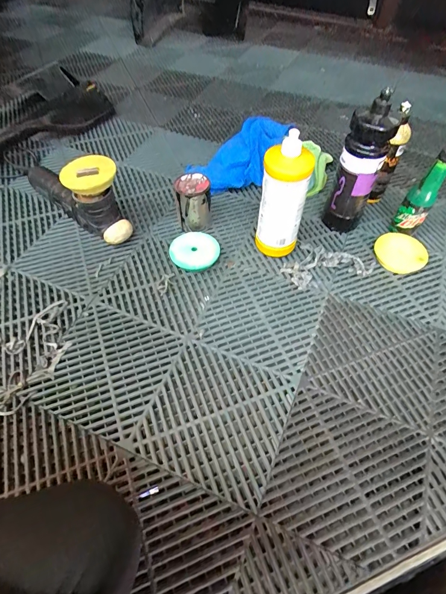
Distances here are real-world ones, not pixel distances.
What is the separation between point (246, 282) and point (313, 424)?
29.0cm

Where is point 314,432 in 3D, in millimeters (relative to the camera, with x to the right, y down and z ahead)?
(135, 200, 523)

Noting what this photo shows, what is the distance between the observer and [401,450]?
0.51 metres

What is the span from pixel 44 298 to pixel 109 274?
0.13 meters

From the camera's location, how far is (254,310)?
0.65 m

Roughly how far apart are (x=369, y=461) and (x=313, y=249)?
41.4 cm

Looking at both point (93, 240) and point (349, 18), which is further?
point (349, 18)

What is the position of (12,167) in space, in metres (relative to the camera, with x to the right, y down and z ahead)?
(-0.521, -0.320, 0.877)

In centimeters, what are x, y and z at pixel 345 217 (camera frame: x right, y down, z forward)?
(25.7, -16.7, 74.7)

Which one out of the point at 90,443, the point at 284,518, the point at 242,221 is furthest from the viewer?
the point at 242,221

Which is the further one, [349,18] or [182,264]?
[349,18]

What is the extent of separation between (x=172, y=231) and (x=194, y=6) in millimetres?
1622

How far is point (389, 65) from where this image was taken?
145.6cm

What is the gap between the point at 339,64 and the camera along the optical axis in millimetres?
1423

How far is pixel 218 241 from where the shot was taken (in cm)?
74.7

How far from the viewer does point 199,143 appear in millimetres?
1024

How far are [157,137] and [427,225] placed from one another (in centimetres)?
76.0

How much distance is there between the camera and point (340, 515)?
459 mm

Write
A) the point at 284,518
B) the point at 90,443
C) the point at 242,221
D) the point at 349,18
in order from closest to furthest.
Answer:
the point at 284,518 < the point at 90,443 < the point at 242,221 < the point at 349,18

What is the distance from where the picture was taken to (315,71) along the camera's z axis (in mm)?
1361

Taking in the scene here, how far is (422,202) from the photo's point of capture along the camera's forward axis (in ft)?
2.26

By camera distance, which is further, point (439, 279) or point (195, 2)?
point (195, 2)

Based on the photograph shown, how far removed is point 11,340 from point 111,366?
0.585 ft
